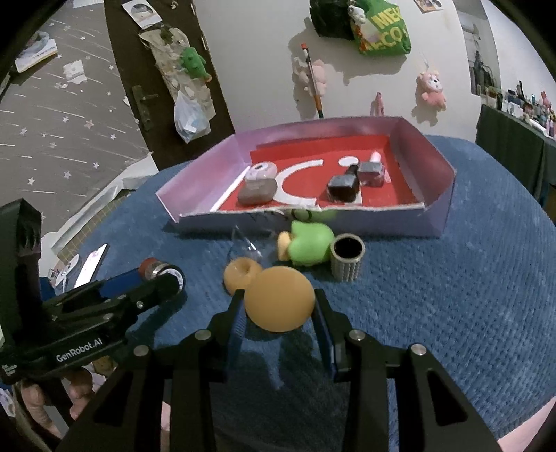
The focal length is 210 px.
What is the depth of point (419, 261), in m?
0.152
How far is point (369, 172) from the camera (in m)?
0.235
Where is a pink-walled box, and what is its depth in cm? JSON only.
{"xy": [308, 153], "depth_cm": 35.2}
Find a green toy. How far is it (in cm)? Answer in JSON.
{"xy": [305, 245], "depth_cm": 16.1}
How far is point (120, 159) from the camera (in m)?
0.641
